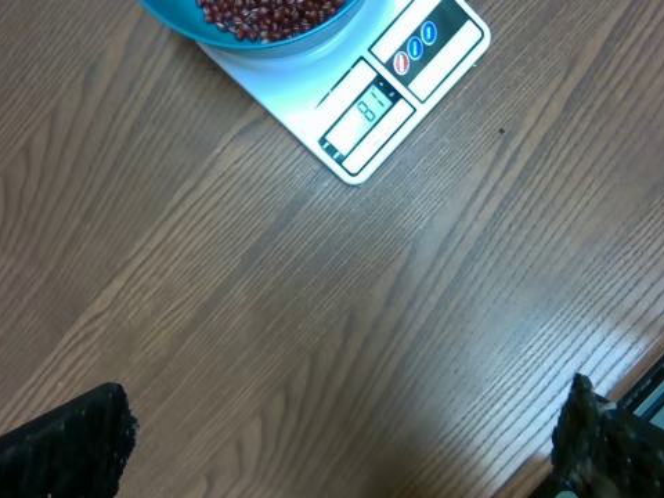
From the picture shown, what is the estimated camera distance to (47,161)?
36.8cm

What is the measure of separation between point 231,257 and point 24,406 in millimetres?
216

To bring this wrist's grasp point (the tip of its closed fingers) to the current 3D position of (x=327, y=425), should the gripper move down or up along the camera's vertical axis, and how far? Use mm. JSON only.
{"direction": "down", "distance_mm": 108}

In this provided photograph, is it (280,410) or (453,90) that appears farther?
(280,410)

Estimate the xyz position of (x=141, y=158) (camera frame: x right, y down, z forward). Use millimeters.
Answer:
(-150, -72, 362)

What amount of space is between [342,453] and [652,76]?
0.378m

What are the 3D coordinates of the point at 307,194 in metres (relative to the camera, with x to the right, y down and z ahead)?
(-0.019, -0.043, 0.352)

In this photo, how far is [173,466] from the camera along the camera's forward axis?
372mm

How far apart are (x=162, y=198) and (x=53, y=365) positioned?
0.546ft

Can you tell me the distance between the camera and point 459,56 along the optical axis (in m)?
0.323

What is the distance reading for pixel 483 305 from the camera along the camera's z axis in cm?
34.5

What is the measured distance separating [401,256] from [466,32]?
0.561ft

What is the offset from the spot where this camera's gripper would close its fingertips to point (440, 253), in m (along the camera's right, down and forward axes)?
(0.081, -0.030, 0.251)

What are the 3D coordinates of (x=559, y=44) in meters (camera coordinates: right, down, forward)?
(0.173, -0.155, 0.331)

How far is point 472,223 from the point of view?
13.50 inches

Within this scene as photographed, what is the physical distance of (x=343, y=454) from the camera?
0.360 metres

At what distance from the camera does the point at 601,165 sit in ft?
1.092

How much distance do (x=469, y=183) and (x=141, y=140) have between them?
0.259 m

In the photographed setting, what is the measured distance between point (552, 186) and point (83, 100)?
1.227 feet

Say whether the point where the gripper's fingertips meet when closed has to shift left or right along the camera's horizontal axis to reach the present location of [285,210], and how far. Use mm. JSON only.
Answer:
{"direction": "left", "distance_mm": 39}

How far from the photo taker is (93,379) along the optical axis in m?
0.374

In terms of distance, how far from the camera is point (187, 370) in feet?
1.204

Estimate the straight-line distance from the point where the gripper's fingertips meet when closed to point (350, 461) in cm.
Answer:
29.8

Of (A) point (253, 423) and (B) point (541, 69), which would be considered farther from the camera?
(A) point (253, 423)
